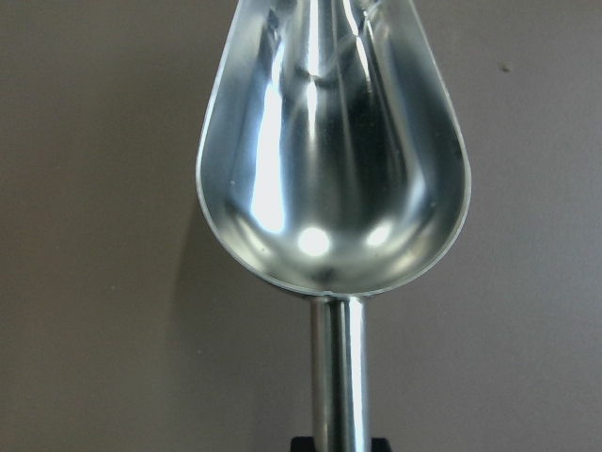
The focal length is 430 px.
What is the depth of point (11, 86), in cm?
23.7
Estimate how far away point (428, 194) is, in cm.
15.7
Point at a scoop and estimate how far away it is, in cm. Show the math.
Location: (333, 169)
Edges: (210, 226), (461, 226)
Size in the image = 461 - 210 = 251 px
Real size ≈ 9.0 cm
Distance from the camera = focal length * real size / size in the image = 430 * 9.0 / 251 = 15.4 cm
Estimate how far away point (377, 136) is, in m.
0.164
